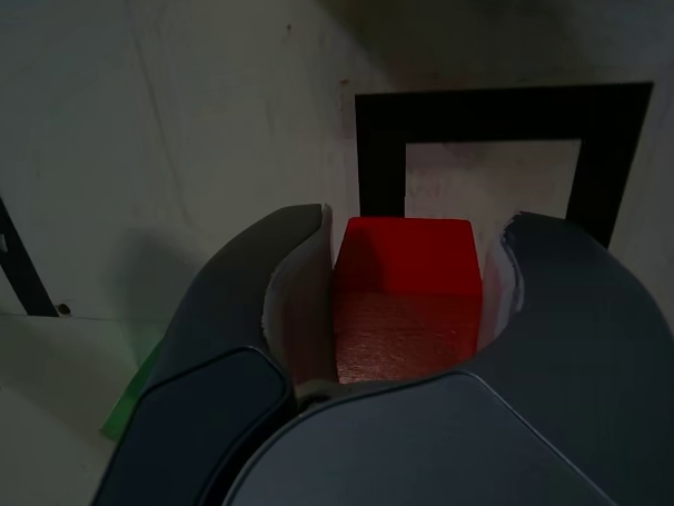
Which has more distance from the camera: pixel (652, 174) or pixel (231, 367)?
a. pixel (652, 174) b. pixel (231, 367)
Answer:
a.
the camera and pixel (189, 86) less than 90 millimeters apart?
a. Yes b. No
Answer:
b.
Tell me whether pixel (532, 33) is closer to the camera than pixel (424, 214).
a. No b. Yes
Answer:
b.
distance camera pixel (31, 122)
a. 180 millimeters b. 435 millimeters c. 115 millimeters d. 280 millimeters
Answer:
a.
